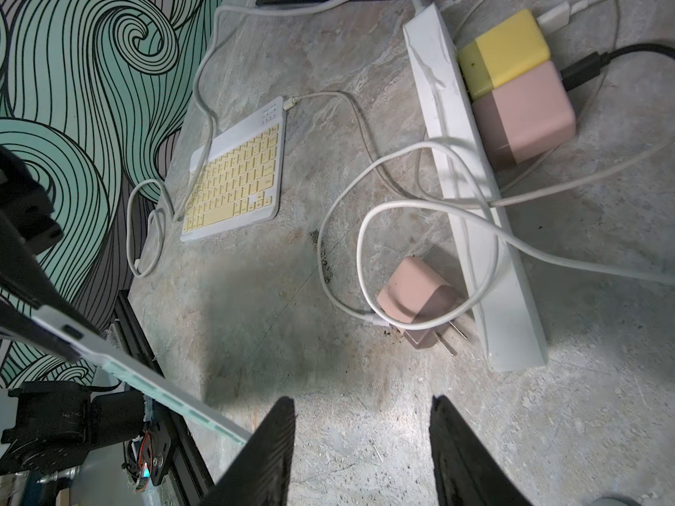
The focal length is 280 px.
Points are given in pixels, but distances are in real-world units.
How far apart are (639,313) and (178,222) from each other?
58.0 cm

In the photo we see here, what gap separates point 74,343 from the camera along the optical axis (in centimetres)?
16.4

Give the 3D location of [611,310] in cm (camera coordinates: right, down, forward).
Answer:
(14.0, 2.8, 13.6)

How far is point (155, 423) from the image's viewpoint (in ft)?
1.37

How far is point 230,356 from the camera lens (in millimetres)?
344

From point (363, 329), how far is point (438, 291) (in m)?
0.08

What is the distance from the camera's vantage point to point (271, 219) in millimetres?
336

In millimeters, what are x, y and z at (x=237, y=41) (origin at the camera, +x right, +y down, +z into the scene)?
(-165, -330, 483)

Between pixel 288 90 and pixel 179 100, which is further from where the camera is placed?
pixel 179 100

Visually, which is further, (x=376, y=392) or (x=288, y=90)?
(x=288, y=90)

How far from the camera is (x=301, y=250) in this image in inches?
11.63

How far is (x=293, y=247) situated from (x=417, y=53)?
19.4cm

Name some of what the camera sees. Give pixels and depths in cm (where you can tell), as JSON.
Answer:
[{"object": "white power strip", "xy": [482, 228]}, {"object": "pink charger", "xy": [413, 298], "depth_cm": 17.8}]

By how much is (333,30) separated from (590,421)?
388 mm

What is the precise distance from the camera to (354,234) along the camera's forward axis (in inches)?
9.94

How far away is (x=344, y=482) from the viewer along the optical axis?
0.22m

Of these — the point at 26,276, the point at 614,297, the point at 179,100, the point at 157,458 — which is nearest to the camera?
the point at 614,297

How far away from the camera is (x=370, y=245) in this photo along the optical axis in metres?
0.24
